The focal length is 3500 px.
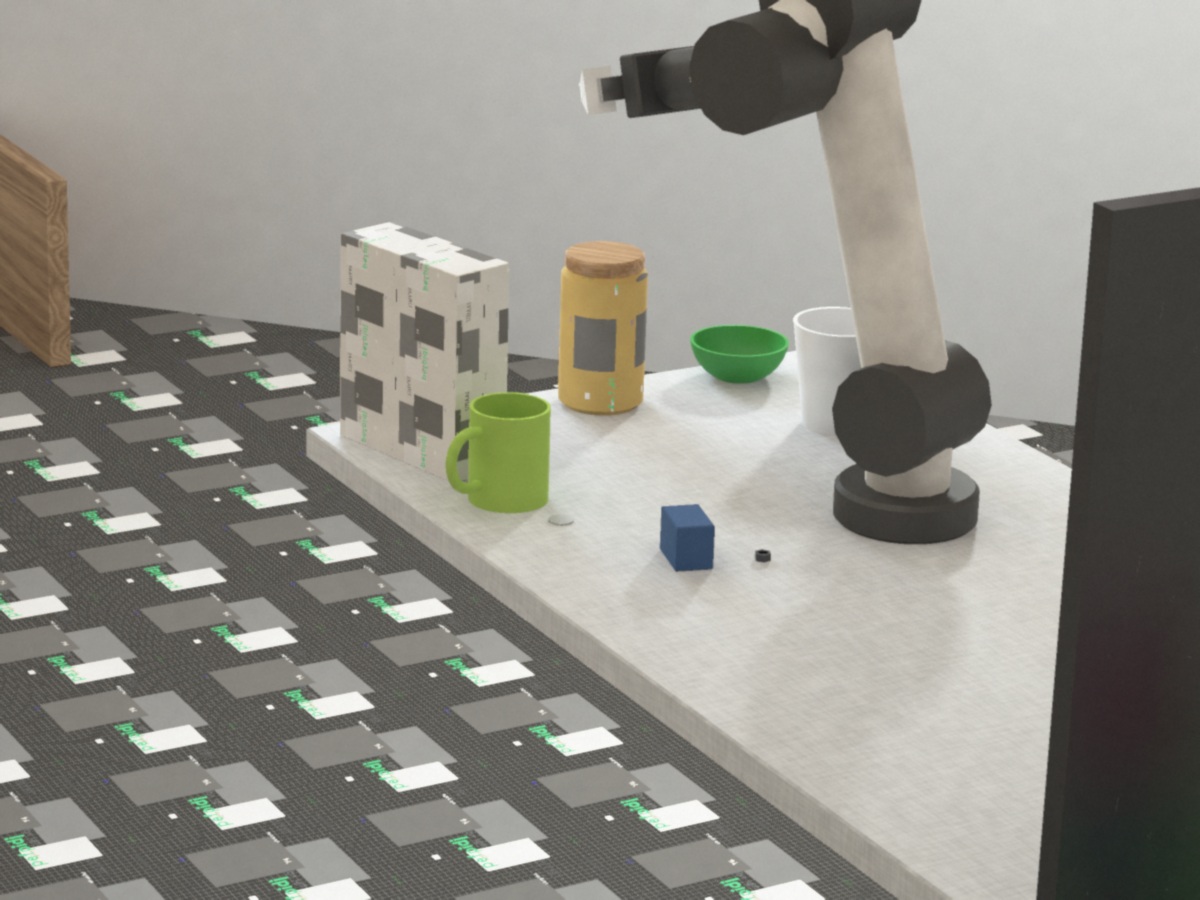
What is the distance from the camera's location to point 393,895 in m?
4.314

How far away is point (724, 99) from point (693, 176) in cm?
313.0

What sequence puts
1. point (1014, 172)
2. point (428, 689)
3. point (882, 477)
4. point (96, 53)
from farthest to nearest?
point (96, 53) → point (1014, 172) → point (428, 689) → point (882, 477)

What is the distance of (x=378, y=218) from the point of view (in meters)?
6.253

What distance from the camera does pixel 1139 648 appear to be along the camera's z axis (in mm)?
2245

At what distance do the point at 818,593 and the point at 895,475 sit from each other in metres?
0.167

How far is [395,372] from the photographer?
10.342ft

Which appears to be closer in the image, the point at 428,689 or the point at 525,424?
the point at 525,424

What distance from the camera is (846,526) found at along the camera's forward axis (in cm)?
304.4

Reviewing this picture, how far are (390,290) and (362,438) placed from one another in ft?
0.513

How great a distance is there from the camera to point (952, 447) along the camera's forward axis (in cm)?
304.5

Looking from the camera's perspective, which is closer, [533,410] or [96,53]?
[533,410]

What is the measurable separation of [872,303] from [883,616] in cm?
28.9

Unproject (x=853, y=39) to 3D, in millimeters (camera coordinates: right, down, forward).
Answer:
(212, -343, 2927)

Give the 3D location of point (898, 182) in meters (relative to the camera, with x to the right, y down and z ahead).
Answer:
(0.253, -0.227, 2.974)

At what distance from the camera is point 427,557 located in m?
5.349

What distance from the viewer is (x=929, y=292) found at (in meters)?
3.002

